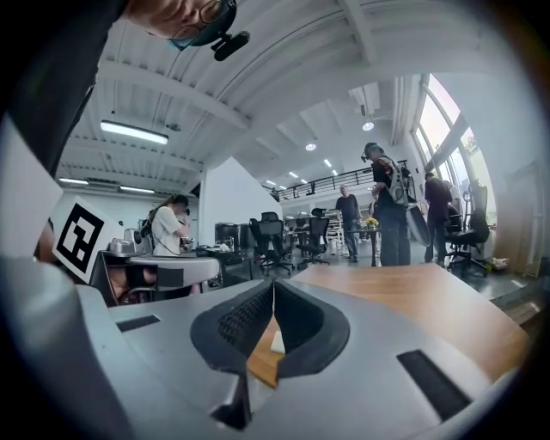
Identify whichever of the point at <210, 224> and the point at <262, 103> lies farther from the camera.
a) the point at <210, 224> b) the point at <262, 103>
a
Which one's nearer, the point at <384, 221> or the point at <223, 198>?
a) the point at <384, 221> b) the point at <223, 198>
a
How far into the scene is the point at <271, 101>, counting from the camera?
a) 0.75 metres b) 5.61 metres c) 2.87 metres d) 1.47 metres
d
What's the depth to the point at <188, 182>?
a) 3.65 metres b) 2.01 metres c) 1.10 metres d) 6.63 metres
a
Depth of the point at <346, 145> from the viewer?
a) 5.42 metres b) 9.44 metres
a
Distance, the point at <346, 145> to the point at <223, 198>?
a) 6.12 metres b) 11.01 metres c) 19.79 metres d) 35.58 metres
a
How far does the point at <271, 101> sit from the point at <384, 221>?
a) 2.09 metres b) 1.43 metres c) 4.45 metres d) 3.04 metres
a
